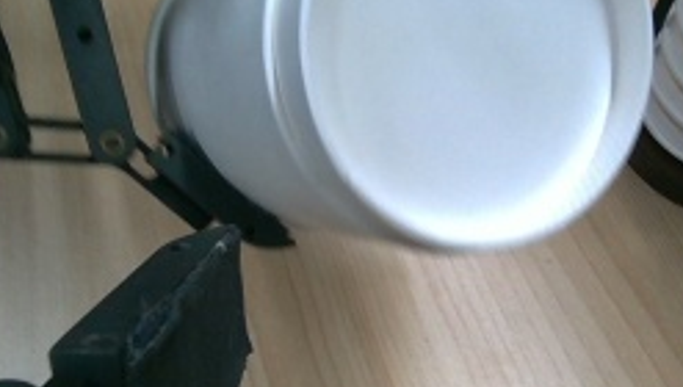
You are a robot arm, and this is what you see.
The camera sees the surface at <305, 64> at a depth of 78mm.
The camera sees the surface at <659, 272> at a depth of 224mm.
The camera sees the surface at <512, 31> at a depth of 86mm.
